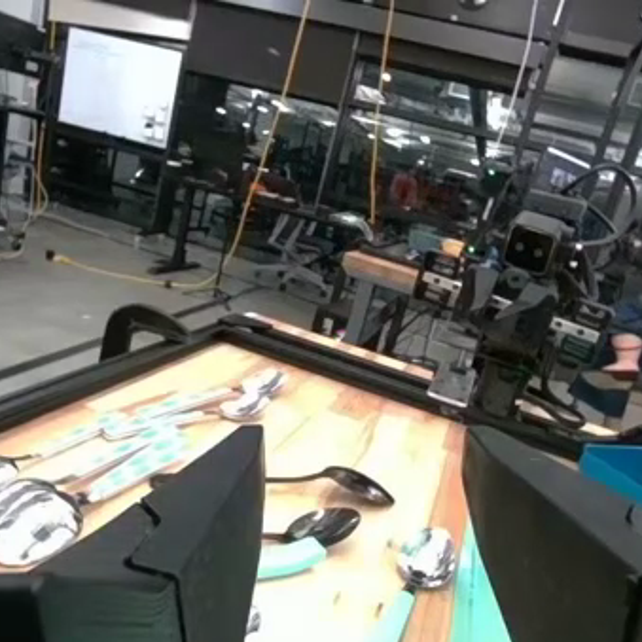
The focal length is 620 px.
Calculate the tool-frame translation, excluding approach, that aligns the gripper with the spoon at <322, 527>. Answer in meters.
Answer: left by 0.002, down by 0.207
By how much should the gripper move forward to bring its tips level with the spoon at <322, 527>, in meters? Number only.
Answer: 0.260
